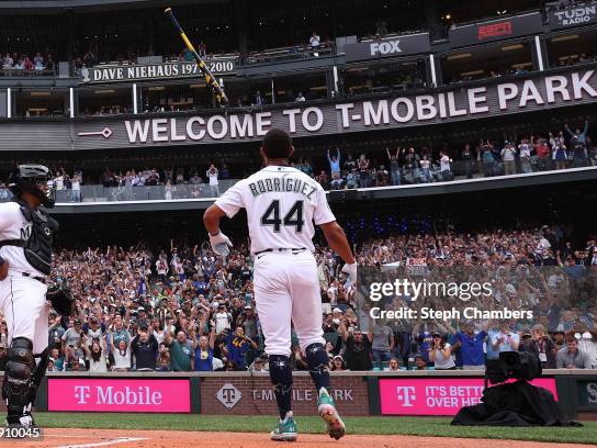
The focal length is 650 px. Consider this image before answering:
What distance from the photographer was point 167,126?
34258 mm

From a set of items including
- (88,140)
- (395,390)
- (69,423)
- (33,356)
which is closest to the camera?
(33,356)

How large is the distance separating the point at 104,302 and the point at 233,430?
521 inches

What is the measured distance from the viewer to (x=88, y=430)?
294 inches

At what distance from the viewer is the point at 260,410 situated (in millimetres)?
12170

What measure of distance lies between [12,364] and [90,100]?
35540 mm

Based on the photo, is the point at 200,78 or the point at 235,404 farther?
the point at 200,78

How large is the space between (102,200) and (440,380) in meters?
22.2

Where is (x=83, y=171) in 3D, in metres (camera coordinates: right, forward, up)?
(-12.07, 36.58, 2.93)

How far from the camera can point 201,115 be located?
3405 centimetres

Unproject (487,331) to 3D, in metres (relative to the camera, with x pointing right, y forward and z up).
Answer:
(3.63, 12.51, -2.05)

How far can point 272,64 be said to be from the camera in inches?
1423

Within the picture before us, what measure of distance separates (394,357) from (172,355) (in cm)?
462

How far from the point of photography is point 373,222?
31.8 meters

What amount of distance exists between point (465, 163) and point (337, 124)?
7.41 meters

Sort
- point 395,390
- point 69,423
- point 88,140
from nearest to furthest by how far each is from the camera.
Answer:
point 69,423, point 395,390, point 88,140

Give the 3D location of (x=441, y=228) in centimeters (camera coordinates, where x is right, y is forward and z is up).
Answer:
(669, 3041, -23)

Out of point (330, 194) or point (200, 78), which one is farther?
point (200, 78)

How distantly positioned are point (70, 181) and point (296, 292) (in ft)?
93.6

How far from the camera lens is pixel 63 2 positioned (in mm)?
36393

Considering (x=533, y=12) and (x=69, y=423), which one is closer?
(x=69, y=423)

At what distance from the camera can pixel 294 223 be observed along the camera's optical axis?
538cm

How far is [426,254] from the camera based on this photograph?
21577mm
